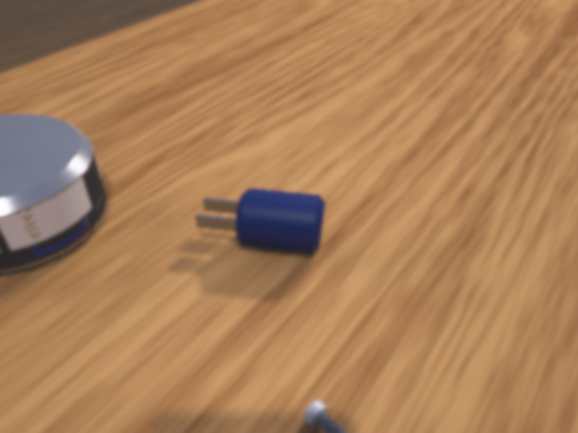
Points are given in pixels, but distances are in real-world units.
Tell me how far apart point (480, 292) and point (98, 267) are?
0.16 m

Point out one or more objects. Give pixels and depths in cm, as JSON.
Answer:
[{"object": "charger", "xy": [269, 219], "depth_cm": 19.5}]

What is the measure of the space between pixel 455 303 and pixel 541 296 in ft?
0.12

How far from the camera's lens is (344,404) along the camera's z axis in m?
0.15

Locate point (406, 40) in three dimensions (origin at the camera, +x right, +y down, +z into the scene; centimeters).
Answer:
(9.7, -14.0, 43.6)

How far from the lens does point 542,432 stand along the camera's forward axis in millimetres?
143

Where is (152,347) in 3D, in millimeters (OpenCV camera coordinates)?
(-50, 50, 163)

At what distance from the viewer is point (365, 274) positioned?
0.20 m

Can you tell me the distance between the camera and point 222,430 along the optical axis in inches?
5.42

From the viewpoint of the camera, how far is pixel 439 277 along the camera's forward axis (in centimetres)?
20.0

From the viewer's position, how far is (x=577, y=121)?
32.0 centimetres

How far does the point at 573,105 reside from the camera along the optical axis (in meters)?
0.34

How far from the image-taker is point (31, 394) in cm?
14.5
